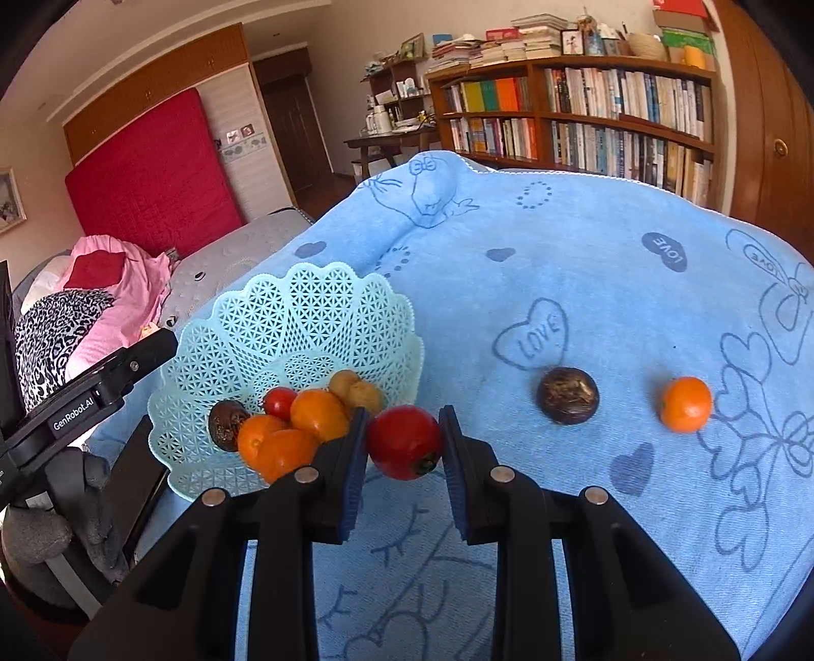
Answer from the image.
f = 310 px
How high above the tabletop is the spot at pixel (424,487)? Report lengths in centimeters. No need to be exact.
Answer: About 0 centimetres
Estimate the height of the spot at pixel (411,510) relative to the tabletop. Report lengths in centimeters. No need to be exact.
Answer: About 0 centimetres
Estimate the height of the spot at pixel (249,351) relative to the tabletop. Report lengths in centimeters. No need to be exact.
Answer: About 2 centimetres
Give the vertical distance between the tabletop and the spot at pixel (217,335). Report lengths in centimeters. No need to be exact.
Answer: About 4 centimetres
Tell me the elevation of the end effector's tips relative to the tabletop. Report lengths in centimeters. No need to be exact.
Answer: About 7 centimetres
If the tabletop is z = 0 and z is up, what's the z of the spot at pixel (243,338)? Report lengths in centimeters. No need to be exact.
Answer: About 3 centimetres
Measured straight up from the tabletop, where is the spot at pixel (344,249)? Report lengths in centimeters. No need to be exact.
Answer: About 3 centimetres
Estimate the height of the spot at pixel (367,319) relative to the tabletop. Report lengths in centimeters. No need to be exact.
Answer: About 2 centimetres
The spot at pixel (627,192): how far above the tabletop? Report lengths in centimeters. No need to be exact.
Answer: About 2 centimetres
